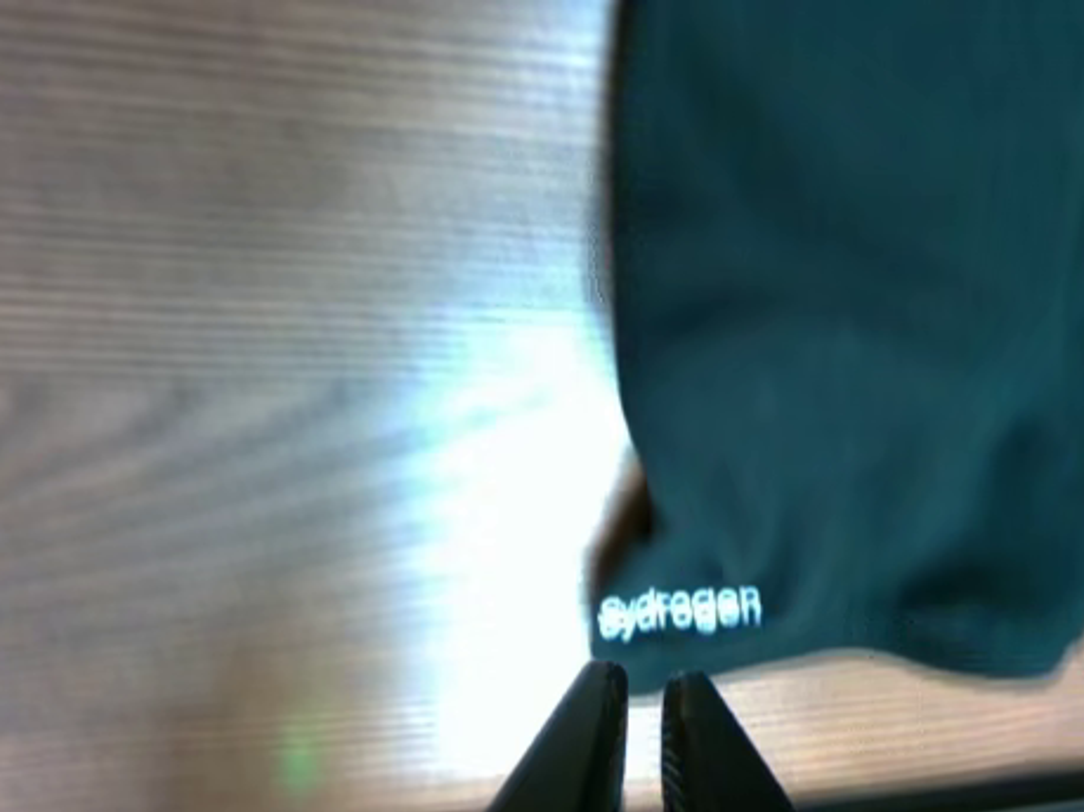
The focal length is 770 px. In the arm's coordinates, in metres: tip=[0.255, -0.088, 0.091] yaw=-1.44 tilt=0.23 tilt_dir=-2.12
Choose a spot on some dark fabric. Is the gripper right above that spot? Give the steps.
Dark fabric: at (1007, 234)
Spot straight below the gripper: (569, 328)
Gap right in the picture ≈ 0.107 m
Gap up in the picture ≈ 0.016 m
Picture right, in the arm's axes = (cos(yaw), sin(yaw)) = (cos(-1.44), sin(-1.44)) = (0.130, -0.991)
Picture up, in the arm's axes = (-sin(yaw), cos(yaw)) = (0.991, 0.130)
Move = gap right × picture right + gap up × picture up = 0.107 × (0.130, -0.991) + 0.016 × (0.991, 0.130) = (0.030, -0.104) m
Target = tip + move = (0.255, -0.088) + (0.030, -0.104) = (0.285, -0.192) m
Distance to move = √(0.030² + (-0.104)²) = 0.108 m
Lined up (within 0.02 m)? 0.108 ≥ 0.02, so no
